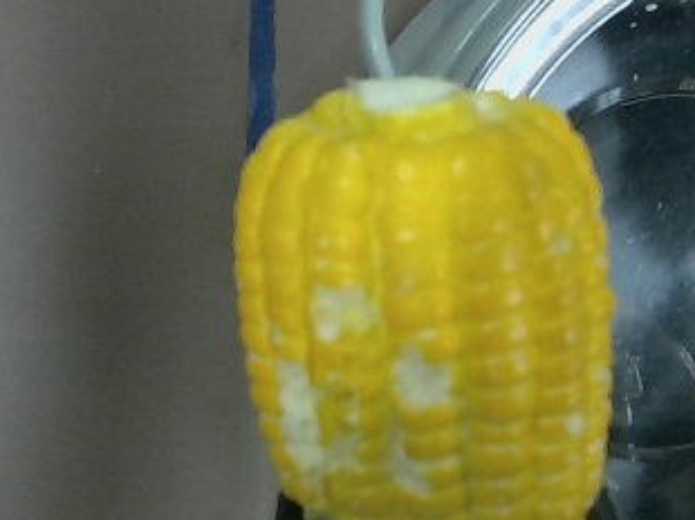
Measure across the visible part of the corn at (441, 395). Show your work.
Real span ≈ 4.4 cm
Edge pixels: (252, 395), (608, 395)
Apparent span = 608 - 252 = 356 px
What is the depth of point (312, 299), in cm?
11.8
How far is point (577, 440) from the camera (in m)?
0.125
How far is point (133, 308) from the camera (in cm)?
37.2
